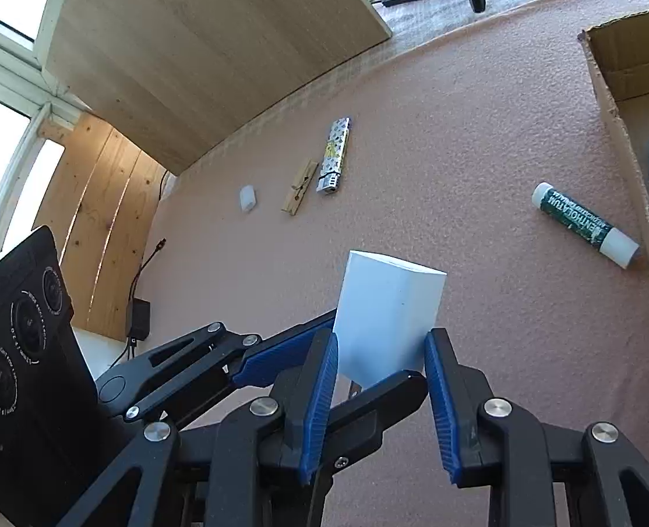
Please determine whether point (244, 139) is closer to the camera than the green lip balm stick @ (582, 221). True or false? false
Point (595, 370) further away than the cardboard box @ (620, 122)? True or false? true
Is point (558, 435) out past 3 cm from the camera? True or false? true
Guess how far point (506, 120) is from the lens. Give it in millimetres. approximately 218 mm
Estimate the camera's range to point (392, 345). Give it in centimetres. approximately 11.7 cm
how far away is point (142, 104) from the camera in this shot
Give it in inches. approximately 21.4 in
